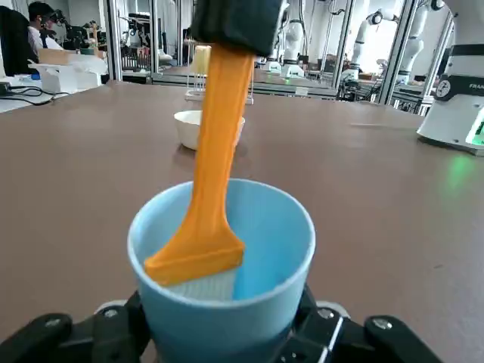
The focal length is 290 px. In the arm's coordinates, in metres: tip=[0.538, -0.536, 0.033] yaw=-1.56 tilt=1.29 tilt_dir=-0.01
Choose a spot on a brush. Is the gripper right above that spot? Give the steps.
Brush: at (212, 190)
Spot straight below the gripper: (227, 280)
Gap right in the image ~ -0.006 m
Gap up in the image ~ -0.034 m, after correcting for the viewing angle (in raw pixels, the point is above the landing spot)
Image right, in the arm's axes = (cos(yaw), sin(yaw)) = (cos(-1.56), sin(-1.56)) = (0.011, -1.000)
Image up, in the arm's axes = (-sin(yaw), cos(yaw)) = (1.000, 0.011)
Move = gap right * image right + gap up * image up = -0.006 * (0.011, -1.000) + (-0.034) * (1.000, 0.011) = (-0.034, 0.006) m
Target = tip + move = (0.538, -0.536) + (-0.034, 0.006) = (0.504, -0.530) m
Length of the move = sqrt((-0.034)**2 + 0.006**2) = 0.035 m
Lined up (within 0.02 m)? 0.035 >= 0.02, so no
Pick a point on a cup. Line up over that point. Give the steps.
Cup: at (261, 253)
Spot straight below the gripper: (227, 280)
Gap right in the image ~ 0.015 m
Gap up in the image ~ -0.006 m, after correcting for the viewing angle (in raw pixels, the point is above the landing spot)
Image right, in the arm's axes = (cos(yaw), sin(yaw)) = (cos(-1.56), sin(-1.56)) = (0.011, -1.000)
Image up, in the arm's axes = (-sin(yaw), cos(yaw)) = (1.000, 0.011)
Move = gap right * image right + gap up * image up = 0.015 * (0.011, -1.000) + (-0.006) * (1.000, 0.011) = (-0.006, -0.015) m
Target = tip + move = (0.538, -0.536) + (-0.006, -0.015) = (0.532, -0.551) m
Length of the move = sqrt((-0.006)**2 + (-0.015)**2) = 0.016 m
Lined up already (within 0.02 m)? 0.016 < 0.02, so yes
